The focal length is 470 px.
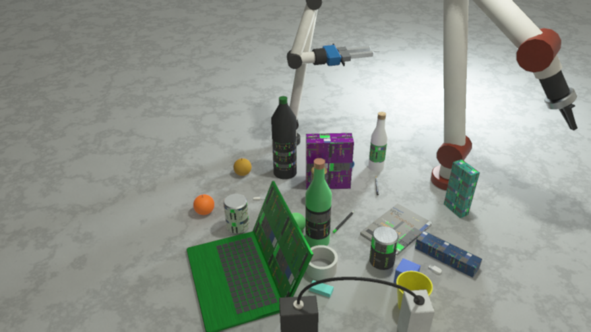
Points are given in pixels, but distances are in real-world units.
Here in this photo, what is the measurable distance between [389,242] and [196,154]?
897 mm

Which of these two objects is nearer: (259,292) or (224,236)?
(259,292)

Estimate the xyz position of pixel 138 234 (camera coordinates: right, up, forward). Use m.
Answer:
(-0.498, -0.219, 1.479)

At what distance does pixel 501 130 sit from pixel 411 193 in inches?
24.86

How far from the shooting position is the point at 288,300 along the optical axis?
1076 mm

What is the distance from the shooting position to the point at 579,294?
127.3 cm

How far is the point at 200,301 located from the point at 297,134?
0.851 meters

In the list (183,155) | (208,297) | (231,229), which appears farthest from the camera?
(183,155)

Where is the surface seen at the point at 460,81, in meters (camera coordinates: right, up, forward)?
(0.513, 0.264, 1.451)

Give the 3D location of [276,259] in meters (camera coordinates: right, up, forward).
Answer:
(-0.055, -0.263, 1.304)

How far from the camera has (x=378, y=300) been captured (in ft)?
4.145

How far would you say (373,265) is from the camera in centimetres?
135.4

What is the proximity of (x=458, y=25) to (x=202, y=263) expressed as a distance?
40.35 inches

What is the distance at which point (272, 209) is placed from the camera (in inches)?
53.52

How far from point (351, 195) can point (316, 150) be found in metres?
0.213

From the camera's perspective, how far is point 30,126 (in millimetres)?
2035

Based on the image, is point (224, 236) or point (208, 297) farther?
point (224, 236)

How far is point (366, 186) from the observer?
1.670 meters

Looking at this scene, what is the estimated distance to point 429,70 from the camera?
8.100 feet

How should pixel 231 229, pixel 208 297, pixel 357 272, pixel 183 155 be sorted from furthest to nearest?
pixel 183 155
pixel 231 229
pixel 357 272
pixel 208 297

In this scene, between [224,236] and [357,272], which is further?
[224,236]

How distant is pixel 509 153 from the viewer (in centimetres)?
182.8

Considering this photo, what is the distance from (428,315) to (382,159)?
0.740 metres
